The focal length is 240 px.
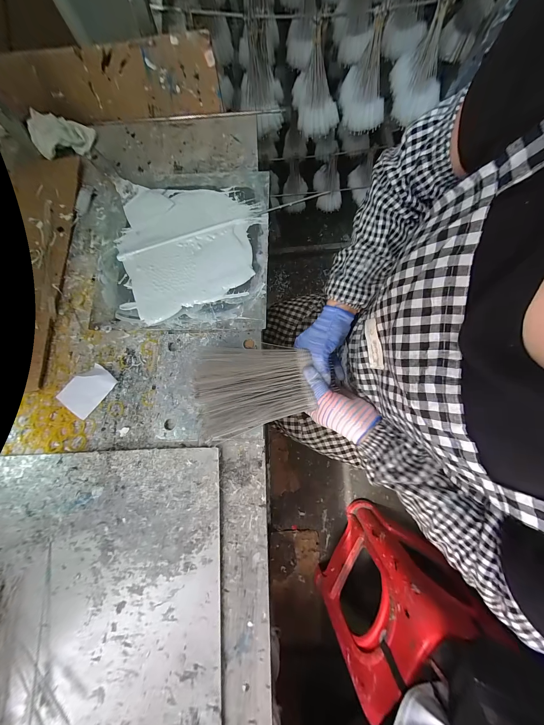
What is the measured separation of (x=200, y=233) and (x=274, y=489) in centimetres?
96.0

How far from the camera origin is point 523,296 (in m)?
0.16

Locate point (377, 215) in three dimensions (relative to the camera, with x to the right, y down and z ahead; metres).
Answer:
(0.147, -0.205, 0.330)

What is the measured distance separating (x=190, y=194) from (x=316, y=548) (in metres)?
1.25

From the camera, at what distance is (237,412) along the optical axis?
0.39m

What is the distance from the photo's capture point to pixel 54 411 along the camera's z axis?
41.9 centimetres

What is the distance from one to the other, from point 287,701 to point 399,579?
580 millimetres

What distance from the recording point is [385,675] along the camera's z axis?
0.53m

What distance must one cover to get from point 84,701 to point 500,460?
24.12 inches

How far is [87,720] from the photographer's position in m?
0.33

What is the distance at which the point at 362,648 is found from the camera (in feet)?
2.03

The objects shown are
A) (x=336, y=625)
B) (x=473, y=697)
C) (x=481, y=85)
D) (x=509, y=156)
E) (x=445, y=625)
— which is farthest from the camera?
(x=336, y=625)

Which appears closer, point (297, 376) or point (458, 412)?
point (458, 412)

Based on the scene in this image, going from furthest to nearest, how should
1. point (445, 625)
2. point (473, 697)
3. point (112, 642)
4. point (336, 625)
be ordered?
point (336, 625)
point (445, 625)
point (473, 697)
point (112, 642)

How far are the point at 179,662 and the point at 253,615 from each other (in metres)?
0.12

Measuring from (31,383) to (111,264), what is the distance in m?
0.26

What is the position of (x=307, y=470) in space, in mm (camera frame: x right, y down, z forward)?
(157, 476, 1041)

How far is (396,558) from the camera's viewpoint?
67.5cm

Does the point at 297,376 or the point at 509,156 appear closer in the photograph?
the point at 509,156

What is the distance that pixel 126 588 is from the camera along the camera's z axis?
36.0 centimetres

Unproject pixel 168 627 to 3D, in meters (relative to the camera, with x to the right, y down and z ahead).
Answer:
(-0.153, 0.392, 0.350)

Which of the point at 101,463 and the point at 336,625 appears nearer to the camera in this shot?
the point at 101,463

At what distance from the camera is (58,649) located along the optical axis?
13.66 inches
